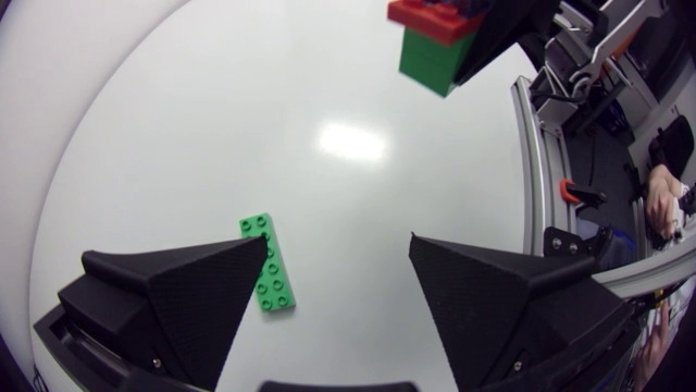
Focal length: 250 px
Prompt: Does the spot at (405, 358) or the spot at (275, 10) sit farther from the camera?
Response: spot at (275, 10)

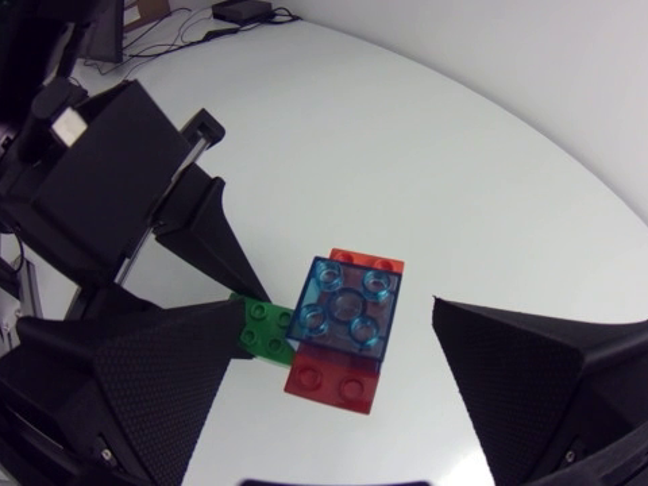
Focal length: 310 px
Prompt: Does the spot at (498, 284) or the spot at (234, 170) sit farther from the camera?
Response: spot at (234, 170)

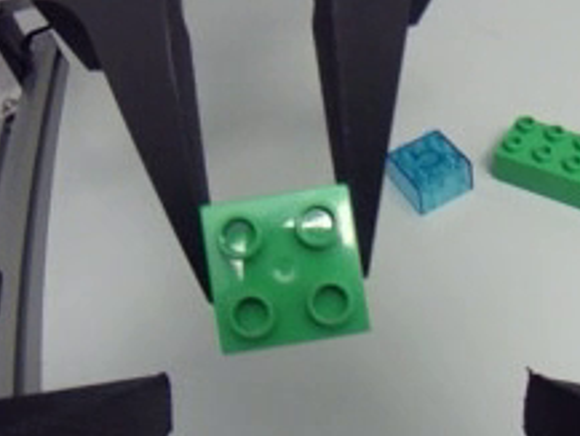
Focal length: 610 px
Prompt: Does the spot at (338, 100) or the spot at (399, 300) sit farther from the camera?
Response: spot at (399, 300)

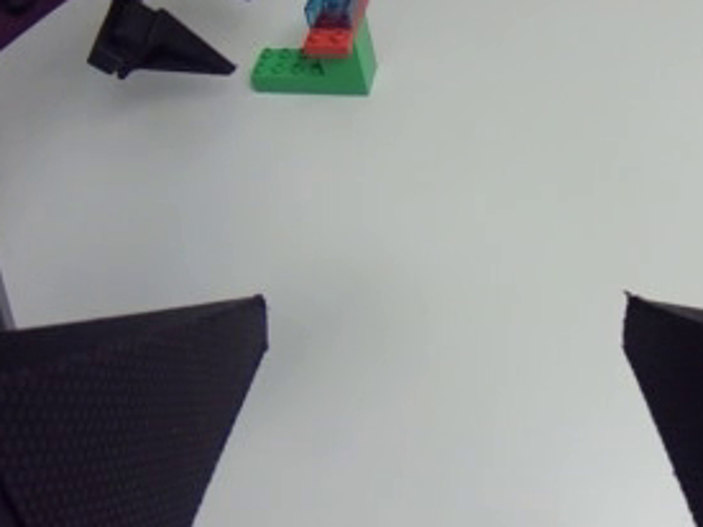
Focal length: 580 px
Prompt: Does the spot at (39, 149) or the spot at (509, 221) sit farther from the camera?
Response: spot at (39, 149)

